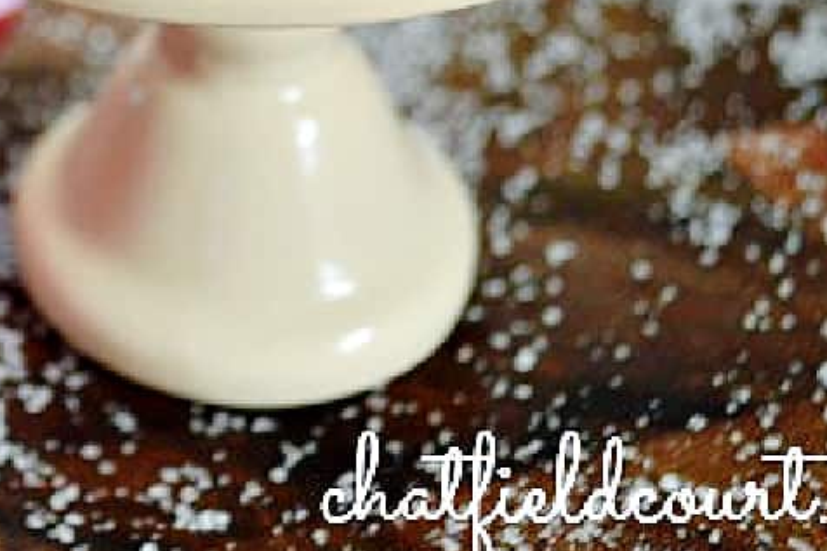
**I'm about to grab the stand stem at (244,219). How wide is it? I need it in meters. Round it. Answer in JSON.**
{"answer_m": 0.04}

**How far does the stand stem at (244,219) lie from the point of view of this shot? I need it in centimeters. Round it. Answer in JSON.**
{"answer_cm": 30}

